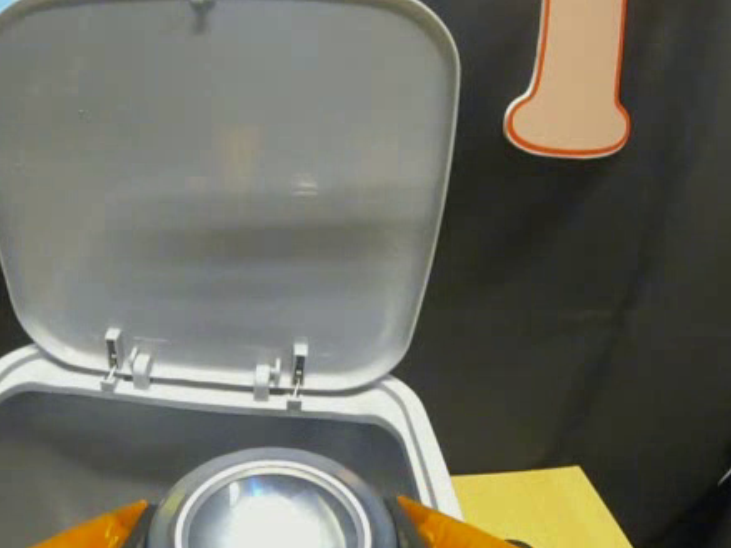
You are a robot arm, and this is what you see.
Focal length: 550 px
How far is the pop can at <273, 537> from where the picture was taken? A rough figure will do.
114mm.

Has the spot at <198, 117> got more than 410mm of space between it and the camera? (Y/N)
N.

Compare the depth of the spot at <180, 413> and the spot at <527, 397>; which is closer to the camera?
The spot at <180, 413>.

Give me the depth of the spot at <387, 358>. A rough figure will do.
241mm.

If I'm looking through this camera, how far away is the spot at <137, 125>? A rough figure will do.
178mm.

